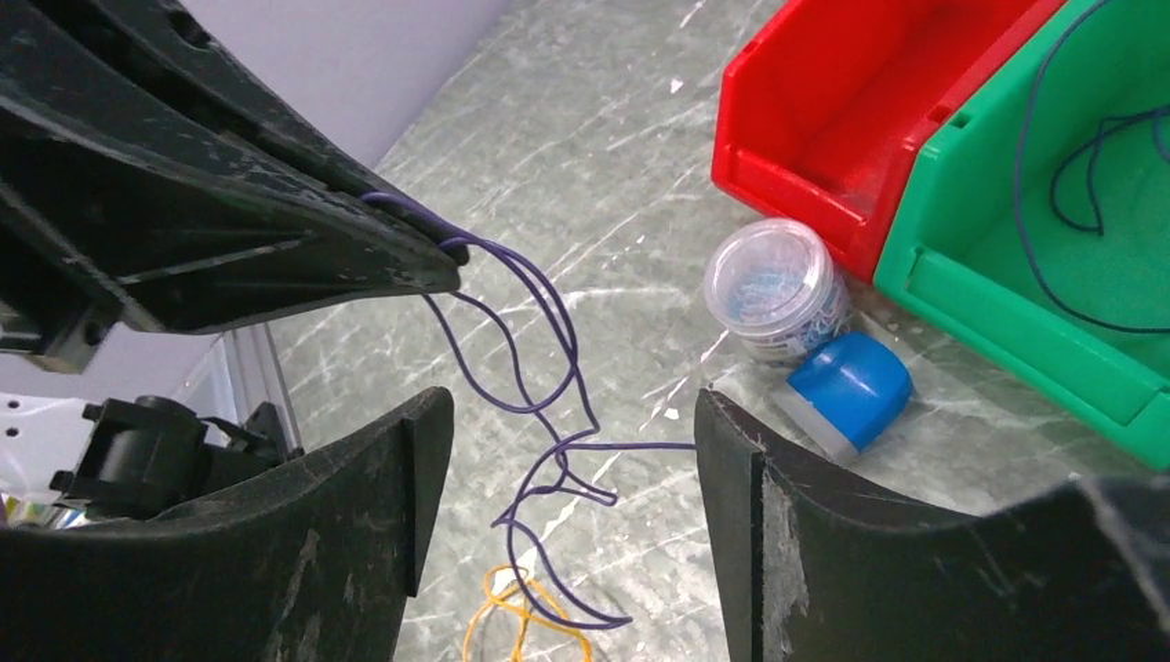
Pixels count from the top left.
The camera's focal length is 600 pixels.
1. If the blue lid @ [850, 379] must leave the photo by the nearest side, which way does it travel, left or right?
right
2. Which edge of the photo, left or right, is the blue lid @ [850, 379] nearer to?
right
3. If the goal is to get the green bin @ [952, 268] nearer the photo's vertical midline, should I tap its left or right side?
right
